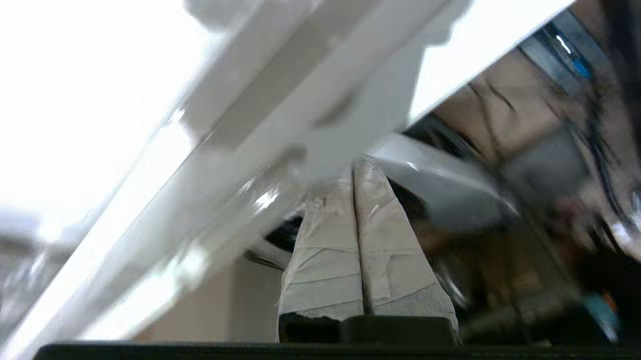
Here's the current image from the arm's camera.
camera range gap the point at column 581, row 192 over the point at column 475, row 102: 8 inches
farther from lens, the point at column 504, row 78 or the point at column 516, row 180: the point at column 516, row 180
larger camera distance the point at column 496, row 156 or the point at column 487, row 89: the point at column 496, row 156
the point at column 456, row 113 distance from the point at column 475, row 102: 2 inches
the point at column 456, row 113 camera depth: 32 inches
